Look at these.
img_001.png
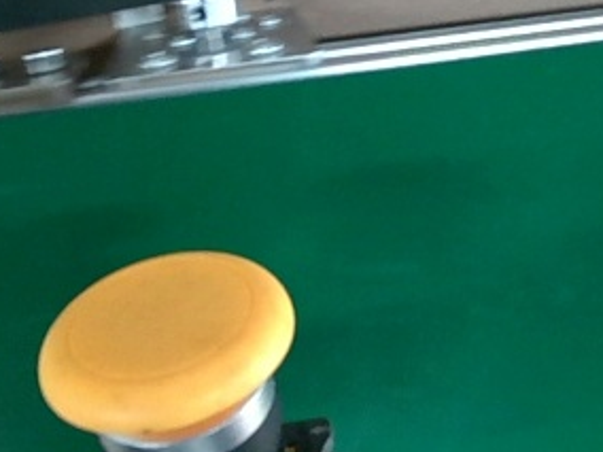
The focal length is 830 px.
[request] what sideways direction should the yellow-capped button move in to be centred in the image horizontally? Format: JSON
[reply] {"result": "right"}
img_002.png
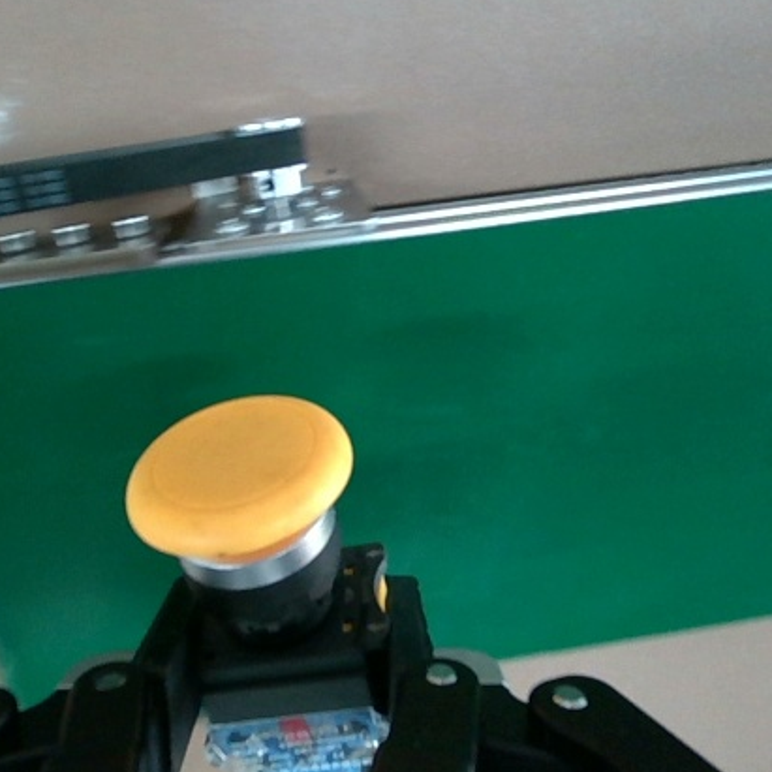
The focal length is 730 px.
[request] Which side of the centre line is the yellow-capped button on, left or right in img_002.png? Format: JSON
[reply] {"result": "left"}
